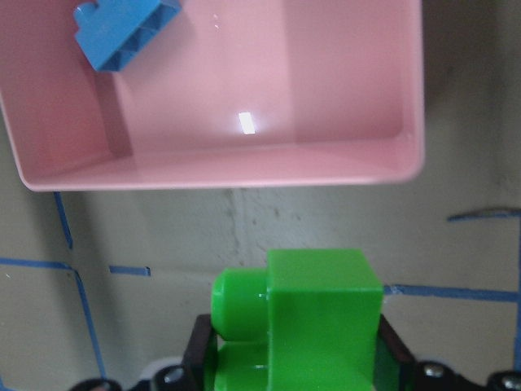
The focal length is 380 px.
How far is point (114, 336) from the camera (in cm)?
49.7
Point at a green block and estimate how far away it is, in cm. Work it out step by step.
Location: (310, 309)
Opposite edges: (212, 320), (378, 320)
Size in pixels = 378 - 212 = 166 px
True size ≈ 5.9 cm
Depth = focal length · true size / size in pixels = 380 · 5.9 / 166 = 13.5 cm
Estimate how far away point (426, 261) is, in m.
0.332
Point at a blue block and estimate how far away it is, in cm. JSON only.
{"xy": [116, 28], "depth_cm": 32.9}
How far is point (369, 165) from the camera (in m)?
0.247
